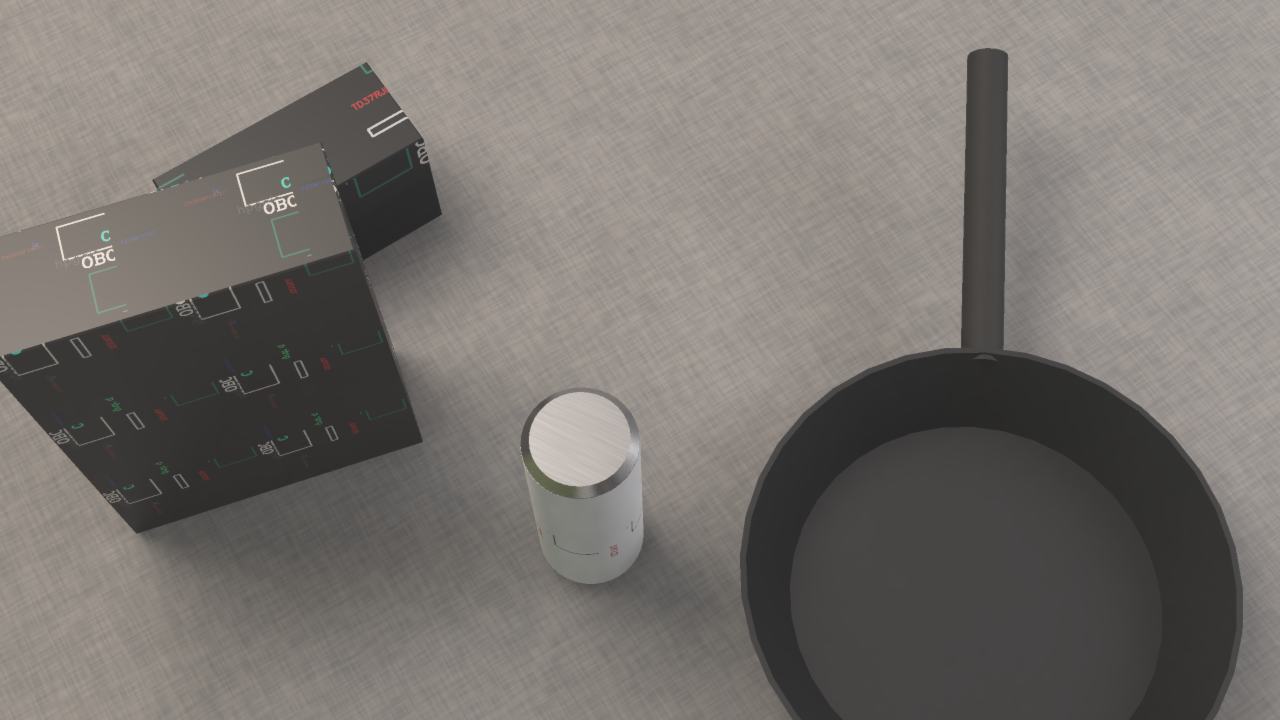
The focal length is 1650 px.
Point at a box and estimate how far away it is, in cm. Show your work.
Pixel: (204, 340)
Edge pixels: (18, 401), (372, 287)
Span in the image = √((372 − 18)² + (401 − 287)²) = 372 px
Physical span ≈ 15.6 cm
Distance = focal length × physical span ÷ span in the image = 1650 × 15.6 ÷ 372 = 69.2 cm
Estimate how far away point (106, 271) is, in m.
0.678
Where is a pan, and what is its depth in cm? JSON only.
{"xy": [988, 526], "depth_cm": 84.4}
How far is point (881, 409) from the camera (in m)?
0.851
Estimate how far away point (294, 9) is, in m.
0.992
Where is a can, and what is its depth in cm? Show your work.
Pixel: (585, 483)
Edge pixels: (529, 488), (641, 483)
Span in the image = √((641 − 529)² + (488 − 483)²) = 112 px
Physical span ≈ 5.1 cm
Distance = focal length × physical span ÷ span in the image = 1650 × 5.1 ÷ 112 = 75.1 cm
